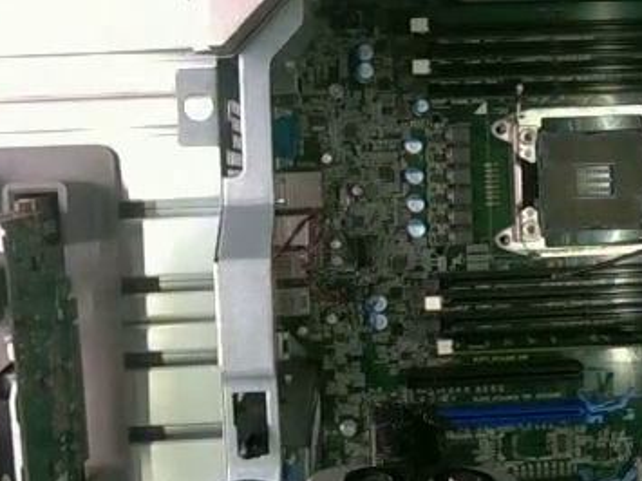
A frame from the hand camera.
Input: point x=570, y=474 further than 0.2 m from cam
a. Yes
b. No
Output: a.
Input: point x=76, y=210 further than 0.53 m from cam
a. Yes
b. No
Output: b.
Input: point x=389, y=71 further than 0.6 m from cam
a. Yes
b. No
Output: b.
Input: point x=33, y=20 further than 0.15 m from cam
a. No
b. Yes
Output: b.
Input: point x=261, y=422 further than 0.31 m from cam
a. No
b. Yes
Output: a.
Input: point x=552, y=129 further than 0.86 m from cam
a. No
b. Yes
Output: a.
